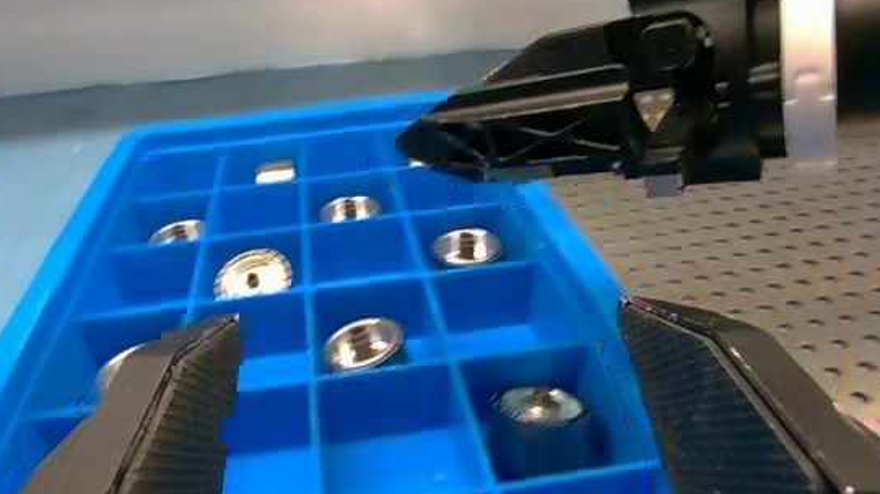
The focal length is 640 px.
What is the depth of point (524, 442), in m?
0.232
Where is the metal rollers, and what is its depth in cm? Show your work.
Pixel: (363, 343)
Endpoints: (324, 350), (402, 337)
Apparent size = sqrt((402 - 324)^2 + (350 - 337)^2) = 79 px
Real size ≈ 3.7 cm
Depth = focal length * real size / apparent size = 640 * 3.7 / 79 = 30.0 cm
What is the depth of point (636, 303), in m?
0.103
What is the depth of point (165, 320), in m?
0.299
